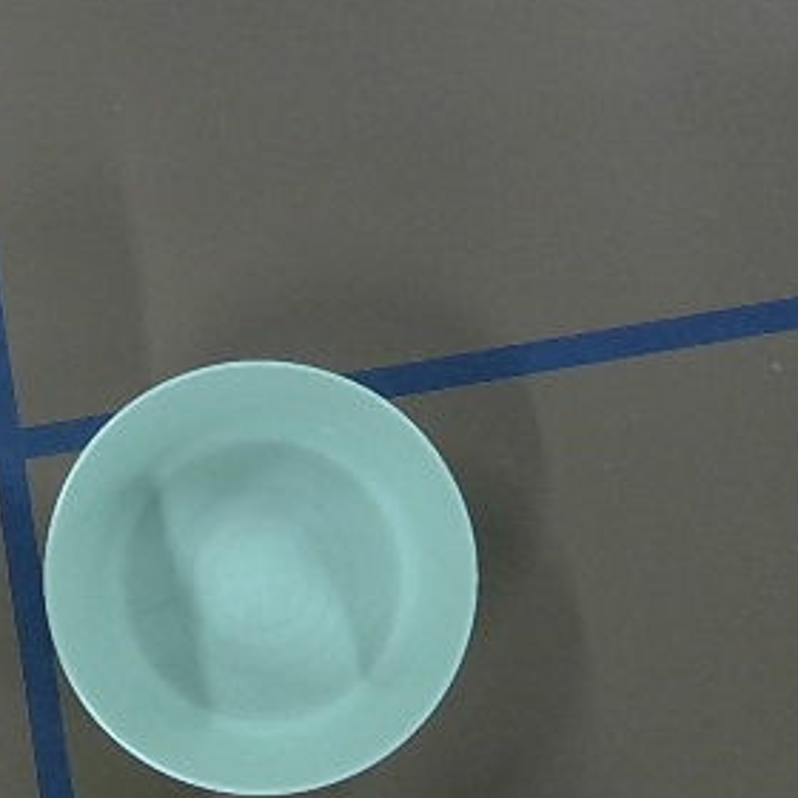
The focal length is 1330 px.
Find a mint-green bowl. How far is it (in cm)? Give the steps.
Position in the image: (260, 574)
Edges: (260, 363), (260, 793)
Size in pixels = 793 − 363 = 430 px
Physical size ≈ 12.0 cm
Depth = focal length × physical size / size in pixels = 1330 × 12.0 / 430 = 37.1 cm
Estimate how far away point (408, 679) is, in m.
0.382
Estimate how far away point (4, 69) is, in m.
0.429
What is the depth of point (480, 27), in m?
0.427
